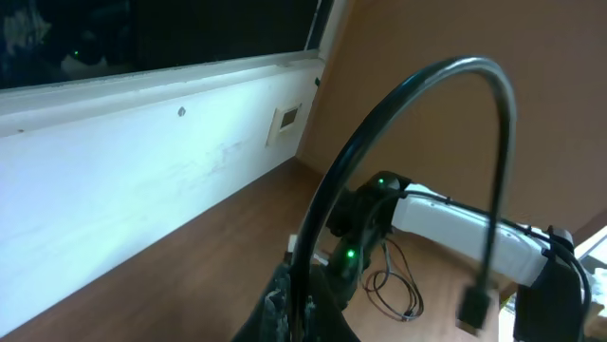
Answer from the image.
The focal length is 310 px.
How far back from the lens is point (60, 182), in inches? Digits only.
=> 17.3
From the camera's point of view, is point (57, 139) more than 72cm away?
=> No
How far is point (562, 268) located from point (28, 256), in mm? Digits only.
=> 707
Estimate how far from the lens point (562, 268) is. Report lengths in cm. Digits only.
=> 32.6
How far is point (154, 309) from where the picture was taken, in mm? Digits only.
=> 599
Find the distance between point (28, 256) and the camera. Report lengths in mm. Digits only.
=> 460
